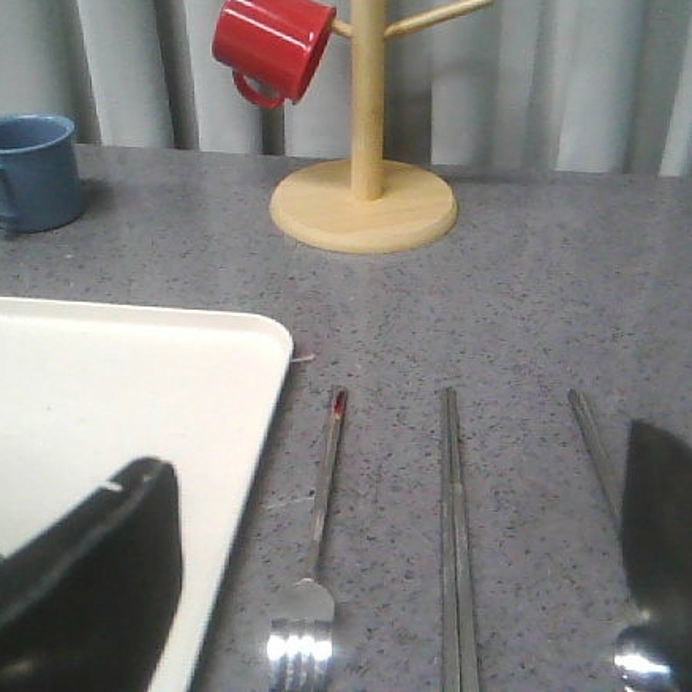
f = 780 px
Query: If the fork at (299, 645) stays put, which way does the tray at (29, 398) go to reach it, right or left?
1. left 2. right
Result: 2. right
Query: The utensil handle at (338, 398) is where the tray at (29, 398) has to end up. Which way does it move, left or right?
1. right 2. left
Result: 1. right
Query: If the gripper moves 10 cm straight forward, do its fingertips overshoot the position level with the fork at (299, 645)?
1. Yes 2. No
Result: 2. No
